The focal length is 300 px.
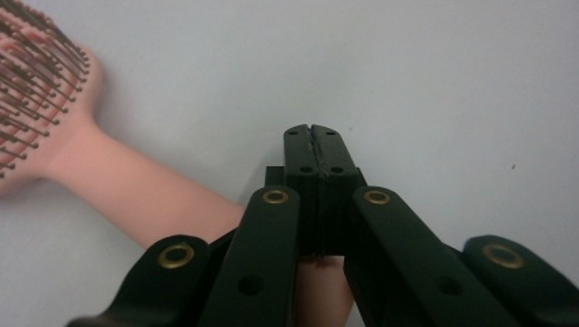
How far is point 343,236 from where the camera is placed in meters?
0.08

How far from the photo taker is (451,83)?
12.0cm

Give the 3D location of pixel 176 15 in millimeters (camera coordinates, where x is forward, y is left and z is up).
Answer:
(138, 53, 70)

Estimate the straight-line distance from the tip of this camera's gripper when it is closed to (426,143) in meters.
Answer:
0.04

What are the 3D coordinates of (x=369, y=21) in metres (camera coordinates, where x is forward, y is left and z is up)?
(0.132, -0.036, 0.064)

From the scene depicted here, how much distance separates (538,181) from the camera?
10.6 cm

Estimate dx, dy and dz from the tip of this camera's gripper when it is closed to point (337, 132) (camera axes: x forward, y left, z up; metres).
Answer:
(0.001, -0.009, 0.014)

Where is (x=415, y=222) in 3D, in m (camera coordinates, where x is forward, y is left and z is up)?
(0.067, -0.029, -0.013)

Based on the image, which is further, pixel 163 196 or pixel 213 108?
pixel 213 108

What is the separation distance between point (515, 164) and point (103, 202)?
0.15 m

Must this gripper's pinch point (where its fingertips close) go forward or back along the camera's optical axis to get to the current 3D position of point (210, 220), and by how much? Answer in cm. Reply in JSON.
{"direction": "back", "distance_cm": 2.3}

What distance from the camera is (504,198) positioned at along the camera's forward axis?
105mm

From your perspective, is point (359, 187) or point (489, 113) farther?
point (489, 113)

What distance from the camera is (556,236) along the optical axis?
10.0cm

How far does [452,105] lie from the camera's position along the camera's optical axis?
0.12 metres

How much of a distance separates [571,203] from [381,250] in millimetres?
90

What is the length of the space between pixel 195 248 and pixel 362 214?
38 mm

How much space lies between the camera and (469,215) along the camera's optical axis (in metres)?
0.10

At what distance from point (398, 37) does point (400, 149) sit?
53 mm

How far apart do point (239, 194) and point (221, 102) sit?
0.04 m

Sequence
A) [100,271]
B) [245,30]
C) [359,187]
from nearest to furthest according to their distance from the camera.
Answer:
[359,187] → [100,271] → [245,30]

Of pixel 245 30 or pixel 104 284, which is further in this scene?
pixel 245 30

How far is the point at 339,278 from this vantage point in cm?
8.3

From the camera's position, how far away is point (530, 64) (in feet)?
0.40

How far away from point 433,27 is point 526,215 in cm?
8.5

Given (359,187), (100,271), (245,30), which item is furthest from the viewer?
(245,30)

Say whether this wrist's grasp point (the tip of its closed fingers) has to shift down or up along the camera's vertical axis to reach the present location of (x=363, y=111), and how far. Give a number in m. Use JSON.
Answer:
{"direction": "up", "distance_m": 0.023}
